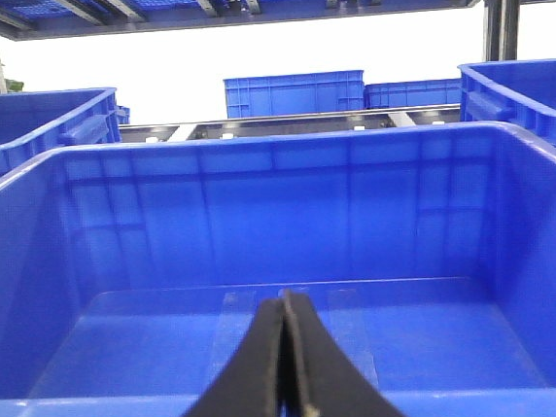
From the camera's point of view, which is nearer: the spot at pixel <76, 93> or the spot at pixel <398, 187>?
the spot at pixel <398, 187>
The spot at pixel <309, 95> is how far from the camera? Measure in centimetres. No need to be exact.
That's 133 centimeters.
the spot at pixel <398, 112> or the spot at pixel <98, 142> nearer to camera
I'd say the spot at pixel <98, 142>.
How far off is the spot at pixel <98, 142> from the spot at pixel <309, 95>? Measure in centimetres. No need to be exact.
It comes to 78 centimeters.
How far is the spot at pixel <398, 187> to the spot at pixel <405, 383>? Measure in centimetres. No need to be exact.
Straight line: 17 centimeters.
What's the straight distance from the spot at pixel <76, 93> over to the spot at pixel <118, 277>? Measure in centimetres. No need to be exact.
Somewhere around 37 centimeters.
Tell me how far into the scene the spot at pixel <405, 383> sits, measured from the camera. Measure in centimetres. No need to be exact.
About 36 centimeters from the camera.
